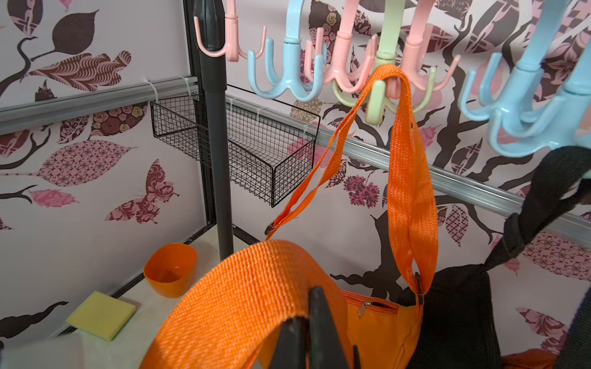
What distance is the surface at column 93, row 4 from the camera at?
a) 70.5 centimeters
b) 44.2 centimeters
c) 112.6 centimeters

b

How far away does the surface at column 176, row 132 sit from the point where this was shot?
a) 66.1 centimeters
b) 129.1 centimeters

a

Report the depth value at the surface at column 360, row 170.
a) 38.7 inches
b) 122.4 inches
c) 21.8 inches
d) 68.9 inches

c

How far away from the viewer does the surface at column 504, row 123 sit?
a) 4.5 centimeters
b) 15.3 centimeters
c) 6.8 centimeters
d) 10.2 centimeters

b

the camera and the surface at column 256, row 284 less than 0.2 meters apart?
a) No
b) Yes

b

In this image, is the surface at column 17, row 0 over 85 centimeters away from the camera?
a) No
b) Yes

a

